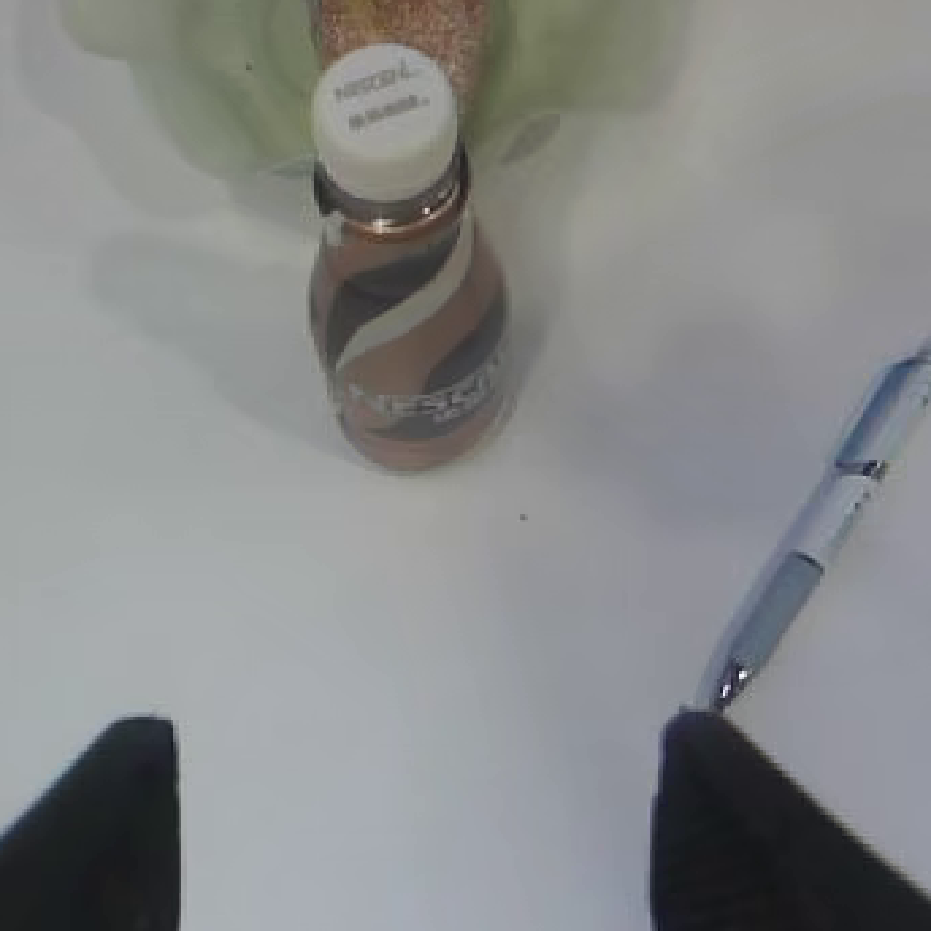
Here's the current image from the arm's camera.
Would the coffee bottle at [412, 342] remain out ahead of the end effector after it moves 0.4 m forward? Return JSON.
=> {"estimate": false}
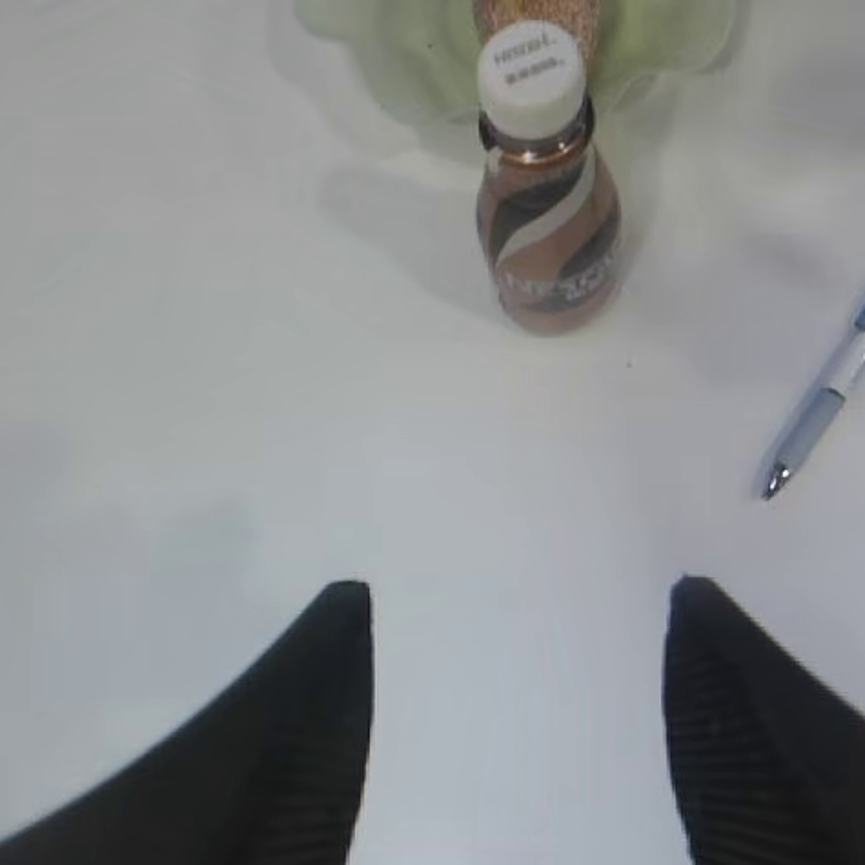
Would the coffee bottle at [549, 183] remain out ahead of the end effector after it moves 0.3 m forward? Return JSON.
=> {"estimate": false}
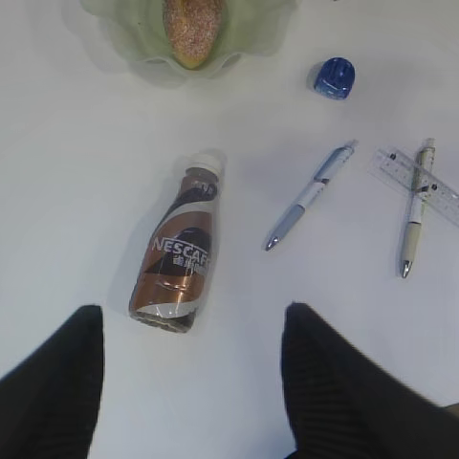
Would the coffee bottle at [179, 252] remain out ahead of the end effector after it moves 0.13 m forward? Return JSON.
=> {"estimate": true}
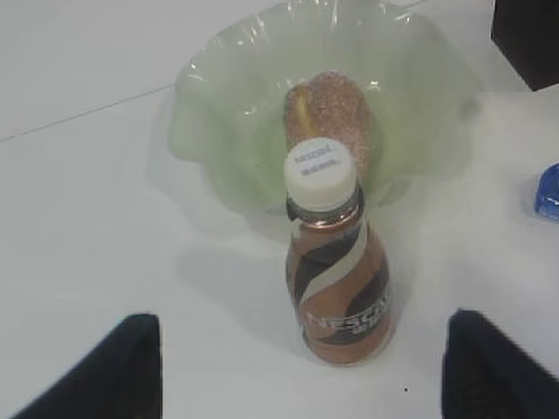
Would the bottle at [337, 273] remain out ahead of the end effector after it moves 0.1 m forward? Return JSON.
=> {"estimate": true}
